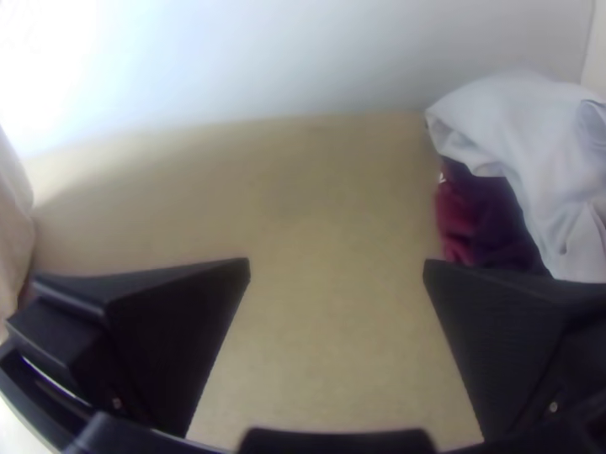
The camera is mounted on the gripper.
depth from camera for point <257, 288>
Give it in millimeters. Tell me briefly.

Seen from the camera, point <257, 288> lies at a depth of 238 mm.

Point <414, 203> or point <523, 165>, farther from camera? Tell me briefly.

Checking point <414, 203> against point <523, 165>, the farther from the camera turns out to be point <414, 203>.

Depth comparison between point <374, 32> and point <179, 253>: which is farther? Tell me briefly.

Checking point <374, 32> against point <179, 253>, the farther from the camera turns out to be point <374, 32>.

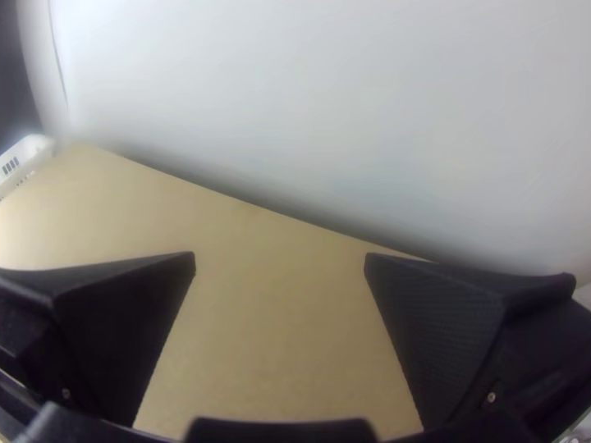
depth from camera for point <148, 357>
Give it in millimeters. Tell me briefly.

Seen from the camera, point <148, 357> lies at a depth of 72 mm.

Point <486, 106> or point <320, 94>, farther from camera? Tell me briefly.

Checking point <486, 106> against point <320, 94>, the farther from the camera turns out to be point <320, 94>.

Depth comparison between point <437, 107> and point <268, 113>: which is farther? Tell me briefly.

Checking point <437, 107> against point <268, 113>, the farther from the camera turns out to be point <268, 113>.

